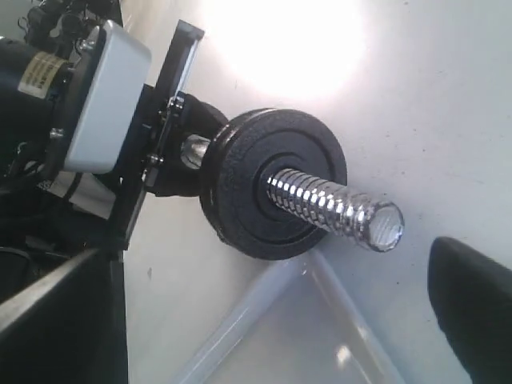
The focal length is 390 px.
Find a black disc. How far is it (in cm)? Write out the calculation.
Pixel: (266, 142)
Edges: (242, 251), (299, 111)
Apparent size = sqrt((299 - 242)**2 + (251 - 111)**2) = 151 px
Physical size ~ 7.6 cm
Depth = focal length * physical size / apparent size = 390 * 7.6 / 151 = 19.6 cm
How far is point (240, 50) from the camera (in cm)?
45.1
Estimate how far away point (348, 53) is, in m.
0.295
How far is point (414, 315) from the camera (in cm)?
18.4
